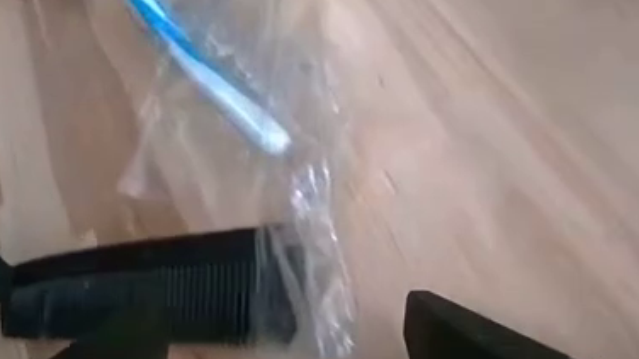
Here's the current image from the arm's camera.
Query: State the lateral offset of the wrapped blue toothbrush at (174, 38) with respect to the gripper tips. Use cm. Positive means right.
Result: -3.4
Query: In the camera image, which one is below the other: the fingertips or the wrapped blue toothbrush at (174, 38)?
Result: the fingertips
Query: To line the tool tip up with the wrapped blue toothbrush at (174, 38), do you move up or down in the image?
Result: up
